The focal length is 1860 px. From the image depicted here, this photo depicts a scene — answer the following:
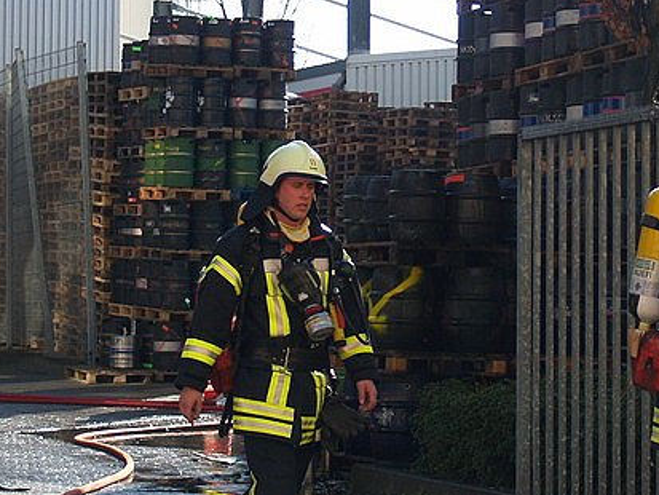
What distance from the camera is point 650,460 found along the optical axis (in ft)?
29.5

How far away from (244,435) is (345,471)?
461 cm

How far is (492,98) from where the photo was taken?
50.7 feet

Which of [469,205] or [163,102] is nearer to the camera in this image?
[469,205]

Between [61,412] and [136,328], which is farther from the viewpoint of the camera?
[136,328]

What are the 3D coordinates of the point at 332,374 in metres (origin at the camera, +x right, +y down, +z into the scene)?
(0.01, 0.54, 7.98)

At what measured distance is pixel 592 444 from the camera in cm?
949

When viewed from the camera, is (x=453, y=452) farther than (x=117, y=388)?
No

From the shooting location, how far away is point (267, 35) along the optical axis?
2115 centimetres

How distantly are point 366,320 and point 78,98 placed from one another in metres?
15.6

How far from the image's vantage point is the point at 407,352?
471 inches

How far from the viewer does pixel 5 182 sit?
88.5 feet

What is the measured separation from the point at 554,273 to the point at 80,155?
14065 millimetres

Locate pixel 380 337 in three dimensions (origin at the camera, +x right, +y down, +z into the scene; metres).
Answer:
(0.33, 0.58, 12.00)

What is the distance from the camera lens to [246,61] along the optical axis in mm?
21102

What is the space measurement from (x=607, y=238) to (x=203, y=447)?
6316mm

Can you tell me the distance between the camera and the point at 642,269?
7281 mm

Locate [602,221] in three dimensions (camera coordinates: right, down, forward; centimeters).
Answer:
(136, -13, 925)

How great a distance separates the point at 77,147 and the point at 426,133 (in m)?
5.25

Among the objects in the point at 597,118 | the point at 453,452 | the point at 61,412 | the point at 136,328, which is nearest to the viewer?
the point at 597,118

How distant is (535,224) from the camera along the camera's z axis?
9.90 m

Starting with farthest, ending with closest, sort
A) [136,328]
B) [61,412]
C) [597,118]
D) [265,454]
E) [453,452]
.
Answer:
[136,328] > [61,412] > [453,452] > [597,118] > [265,454]

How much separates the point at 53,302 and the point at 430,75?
71.3ft
